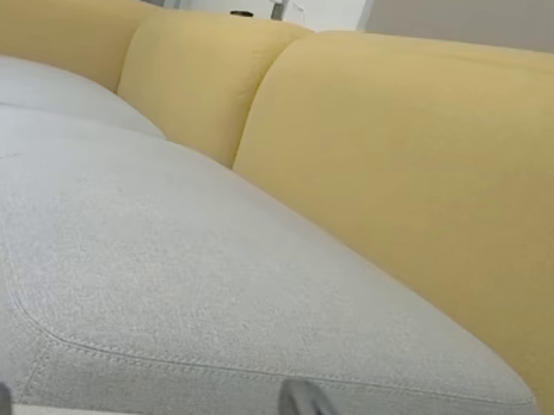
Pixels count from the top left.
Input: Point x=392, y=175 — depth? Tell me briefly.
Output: Point x=392, y=175 is at a depth of 1116 mm.
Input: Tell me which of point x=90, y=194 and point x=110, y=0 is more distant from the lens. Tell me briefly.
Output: Between point x=90, y=194 and point x=110, y=0, the one lying at greater depth is point x=110, y=0.
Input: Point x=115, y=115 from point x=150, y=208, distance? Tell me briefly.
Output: The actual distance between point x=115, y=115 and point x=150, y=208 is close to 1035 mm.
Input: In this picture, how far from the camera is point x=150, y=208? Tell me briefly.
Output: From where the picture was taken, point x=150, y=208 is about 792 mm away.
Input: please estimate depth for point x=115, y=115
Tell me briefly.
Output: From the viewpoint of this photo, point x=115, y=115 is 1765 mm away.
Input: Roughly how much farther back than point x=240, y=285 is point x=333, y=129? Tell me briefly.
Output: The range offset of point x=333, y=129 beyond point x=240, y=285 is 669 mm.
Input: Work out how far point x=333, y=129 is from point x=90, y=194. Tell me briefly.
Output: The real-world distance between point x=333, y=129 and point x=90, y=194 is approximately 615 mm.
